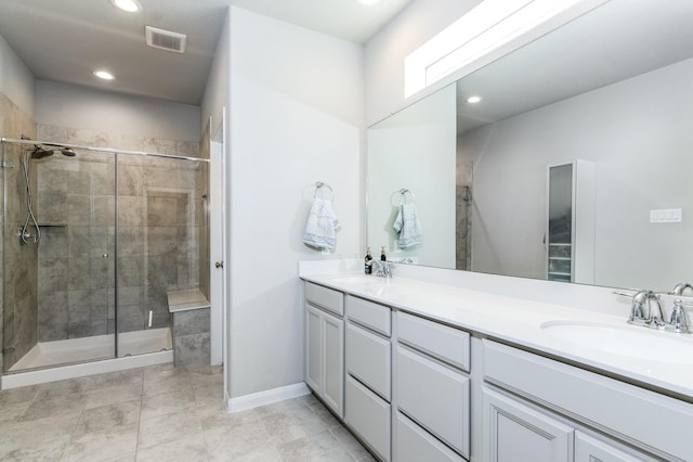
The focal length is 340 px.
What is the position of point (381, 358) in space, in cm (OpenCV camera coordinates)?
(17, 60, 158)

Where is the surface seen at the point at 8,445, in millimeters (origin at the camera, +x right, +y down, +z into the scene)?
(-1869, 1181, 1856)

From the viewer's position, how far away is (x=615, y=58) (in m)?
1.27

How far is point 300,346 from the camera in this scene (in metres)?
2.43

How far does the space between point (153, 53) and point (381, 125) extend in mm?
2006

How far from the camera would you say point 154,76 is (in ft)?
10.5

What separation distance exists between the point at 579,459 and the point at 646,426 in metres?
0.20

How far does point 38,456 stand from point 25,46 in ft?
9.72

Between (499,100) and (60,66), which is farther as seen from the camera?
(60,66)

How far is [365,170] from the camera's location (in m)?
2.70

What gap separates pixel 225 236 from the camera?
7.69 ft

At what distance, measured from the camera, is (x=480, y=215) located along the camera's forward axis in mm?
1809

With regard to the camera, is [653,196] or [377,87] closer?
[653,196]

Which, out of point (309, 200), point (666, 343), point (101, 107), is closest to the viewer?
point (666, 343)

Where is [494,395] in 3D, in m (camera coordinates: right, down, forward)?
(0.47, 0.52, 1.06)

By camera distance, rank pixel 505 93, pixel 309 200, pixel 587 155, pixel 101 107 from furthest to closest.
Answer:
1. pixel 101 107
2. pixel 309 200
3. pixel 505 93
4. pixel 587 155

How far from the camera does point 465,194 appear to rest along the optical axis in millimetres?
1889

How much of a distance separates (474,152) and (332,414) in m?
1.81

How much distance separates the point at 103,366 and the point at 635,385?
3.51m

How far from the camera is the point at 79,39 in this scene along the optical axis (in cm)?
258

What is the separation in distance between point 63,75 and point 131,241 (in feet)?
5.52

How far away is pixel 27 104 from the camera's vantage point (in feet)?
10.2

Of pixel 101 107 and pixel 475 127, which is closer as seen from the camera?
pixel 475 127
